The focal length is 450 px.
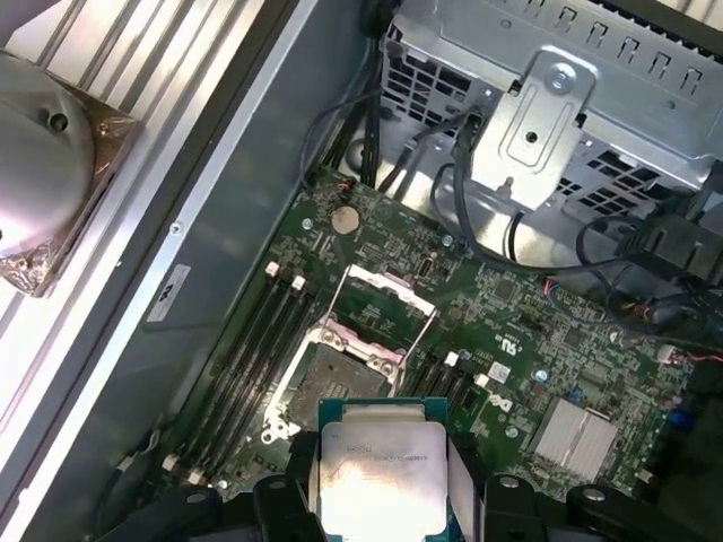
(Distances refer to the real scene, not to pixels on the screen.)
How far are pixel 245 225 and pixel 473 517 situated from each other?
19.7 centimetres

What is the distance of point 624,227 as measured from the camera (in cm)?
32.9

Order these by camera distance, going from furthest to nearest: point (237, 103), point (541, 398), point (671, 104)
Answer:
point (541, 398) > point (671, 104) > point (237, 103)

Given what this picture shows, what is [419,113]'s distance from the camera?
1.046ft

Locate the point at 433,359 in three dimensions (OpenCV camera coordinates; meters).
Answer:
(0.051, 0.057, 0.307)

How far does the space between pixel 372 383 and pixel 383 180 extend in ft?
0.492

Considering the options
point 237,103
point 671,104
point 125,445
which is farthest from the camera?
point 125,445

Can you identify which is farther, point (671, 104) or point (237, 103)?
point (671, 104)

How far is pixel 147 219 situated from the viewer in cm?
17.3

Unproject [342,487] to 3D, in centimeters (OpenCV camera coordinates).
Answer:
(-0.5, 7.2, 15.1)

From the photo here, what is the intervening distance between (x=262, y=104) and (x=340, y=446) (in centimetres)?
13.5

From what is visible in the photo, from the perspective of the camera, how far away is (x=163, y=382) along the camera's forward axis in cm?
26.7

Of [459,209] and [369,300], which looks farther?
[369,300]

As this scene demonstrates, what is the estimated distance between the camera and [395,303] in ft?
1.042

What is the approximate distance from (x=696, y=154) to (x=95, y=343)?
0.306 m

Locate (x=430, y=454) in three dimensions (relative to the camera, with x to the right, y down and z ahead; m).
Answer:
(0.024, 0.060, 0.151)

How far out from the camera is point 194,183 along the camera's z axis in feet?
0.572

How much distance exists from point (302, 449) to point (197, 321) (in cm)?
15.0

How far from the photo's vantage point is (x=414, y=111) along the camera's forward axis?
12.63 inches

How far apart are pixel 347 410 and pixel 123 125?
0.991ft

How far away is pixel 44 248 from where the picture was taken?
33.6cm

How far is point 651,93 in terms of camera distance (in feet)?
0.793

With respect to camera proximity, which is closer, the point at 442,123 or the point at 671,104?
the point at 671,104
